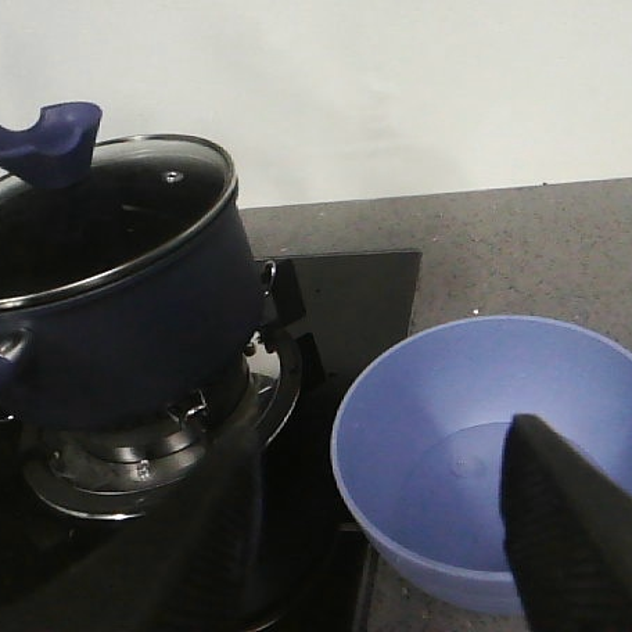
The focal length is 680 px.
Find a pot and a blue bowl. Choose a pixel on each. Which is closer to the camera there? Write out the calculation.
Pot: pixel (99, 288), depth ≈ 30.5 cm
Blue bowl: pixel (423, 420), depth ≈ 37.0 cm
Compare the depths: 30.5 < 37.0
Closer to the camera: pot
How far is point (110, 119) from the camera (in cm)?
61.4
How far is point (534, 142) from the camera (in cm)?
60.6
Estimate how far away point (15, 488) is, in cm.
41.2
